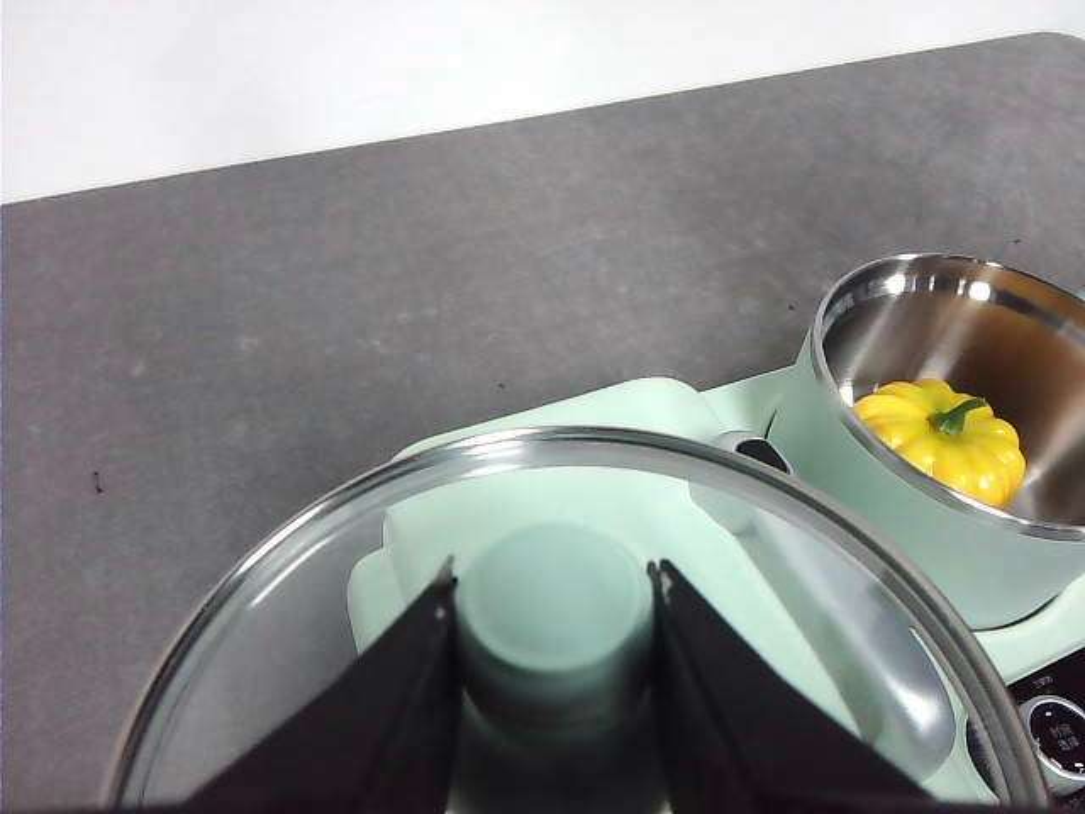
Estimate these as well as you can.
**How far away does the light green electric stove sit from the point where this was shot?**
~13.5 inches

